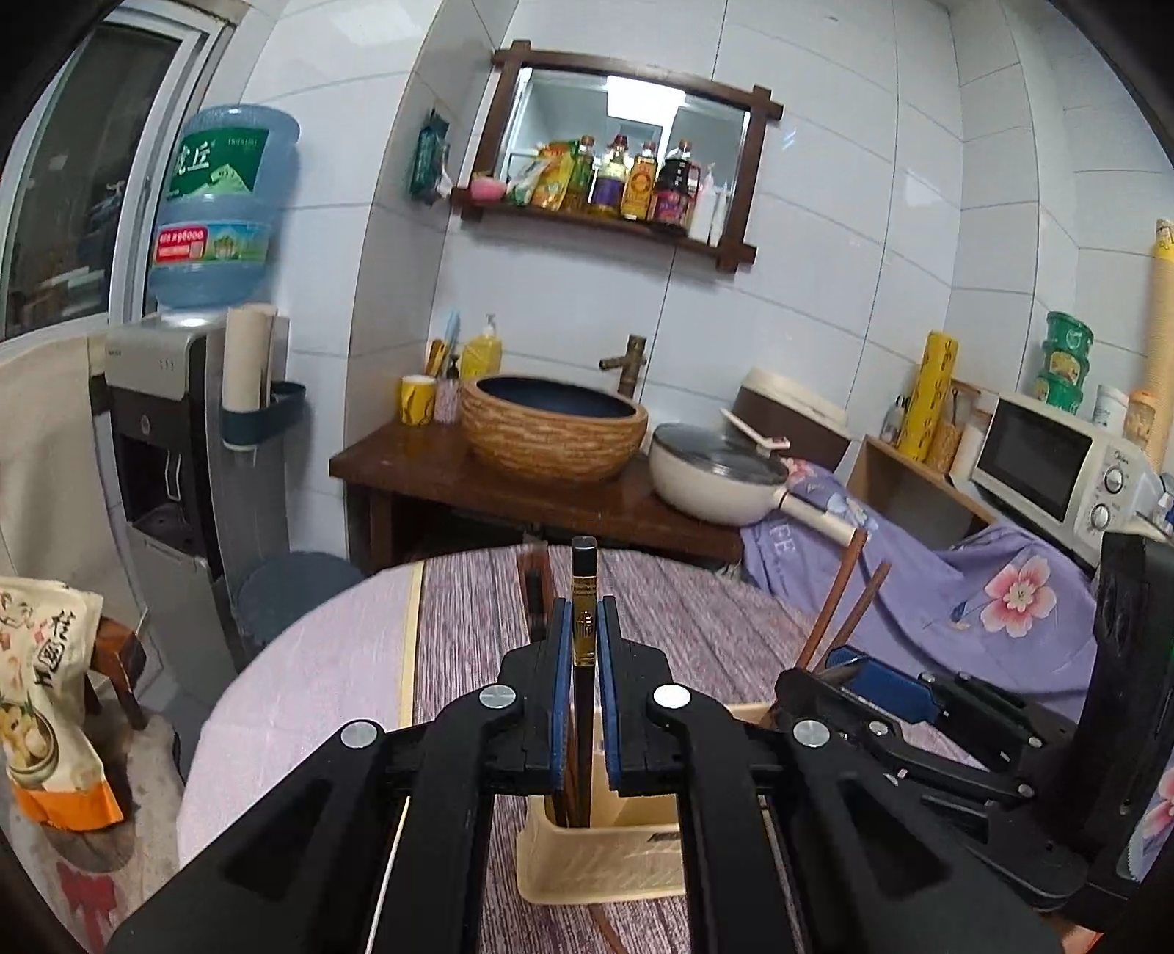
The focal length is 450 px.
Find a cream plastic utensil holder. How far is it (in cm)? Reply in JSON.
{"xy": [610, 859], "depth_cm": 16.1}
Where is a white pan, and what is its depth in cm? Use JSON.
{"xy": [716, 470], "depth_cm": 75.3}
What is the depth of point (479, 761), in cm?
6.3
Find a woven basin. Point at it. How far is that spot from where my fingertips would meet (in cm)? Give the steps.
Where the fingertips would meet: at (585, 611), depth ≈ 13.1 cm
Woven basin: at (555, 434), depth ≈ 75.1 cm
Forward = object depth - fingertip depth = 75.1 - 13.1 = 62.0 cm
Right of the fingertips ≈ -5.3 cm
Down from the fingertips ≈ -13.5 cm
Distance = √(forward² + right² + down²) = √(62.0² + (-5.3)² + (-13.5)²) = 63.7 cm
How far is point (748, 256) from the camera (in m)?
0.956
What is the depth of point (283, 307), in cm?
69.4
